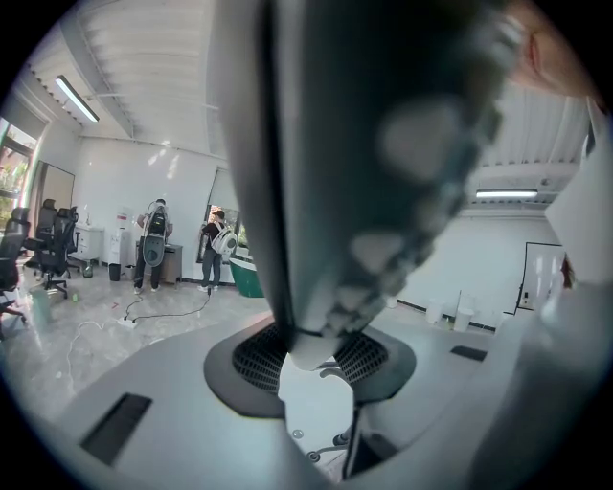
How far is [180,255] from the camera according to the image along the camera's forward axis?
7.546 feet

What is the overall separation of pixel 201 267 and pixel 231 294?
876 millimetres

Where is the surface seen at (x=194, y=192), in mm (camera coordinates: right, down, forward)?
(-2285, -994, 2450)

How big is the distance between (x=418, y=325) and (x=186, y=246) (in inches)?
196.05

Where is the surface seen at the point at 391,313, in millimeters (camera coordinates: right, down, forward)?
(1979, 1692, 2882)

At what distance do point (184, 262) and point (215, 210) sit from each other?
50.83 inches

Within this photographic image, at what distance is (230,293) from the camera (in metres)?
2.59

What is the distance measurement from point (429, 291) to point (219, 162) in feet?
19.54

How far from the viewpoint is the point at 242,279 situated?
254.0 centimetres

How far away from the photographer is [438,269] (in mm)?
2909

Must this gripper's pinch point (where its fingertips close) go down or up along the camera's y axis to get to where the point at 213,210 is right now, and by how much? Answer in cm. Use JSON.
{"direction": "up", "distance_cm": 73.7}

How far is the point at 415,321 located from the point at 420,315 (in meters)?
0.54

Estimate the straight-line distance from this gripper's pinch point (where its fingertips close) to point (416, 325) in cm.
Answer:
350.7

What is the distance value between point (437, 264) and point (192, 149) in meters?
6.26

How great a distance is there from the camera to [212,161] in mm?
2549

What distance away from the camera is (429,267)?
3104 mm

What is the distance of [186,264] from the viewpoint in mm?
2436

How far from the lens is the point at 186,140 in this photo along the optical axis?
1.99 meters

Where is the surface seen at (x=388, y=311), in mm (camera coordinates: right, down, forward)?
(1962, 1691, 2989)

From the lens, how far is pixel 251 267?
270.4 centimetres
